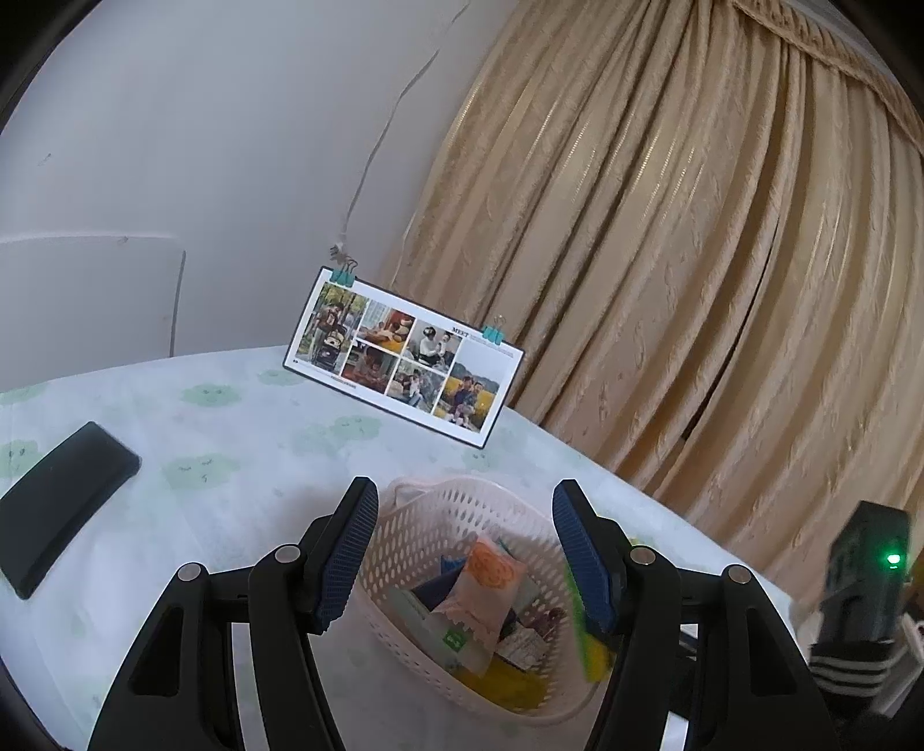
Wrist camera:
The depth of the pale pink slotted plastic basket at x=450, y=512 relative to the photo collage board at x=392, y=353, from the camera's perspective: closer.
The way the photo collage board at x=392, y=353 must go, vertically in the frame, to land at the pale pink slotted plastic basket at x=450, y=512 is down.
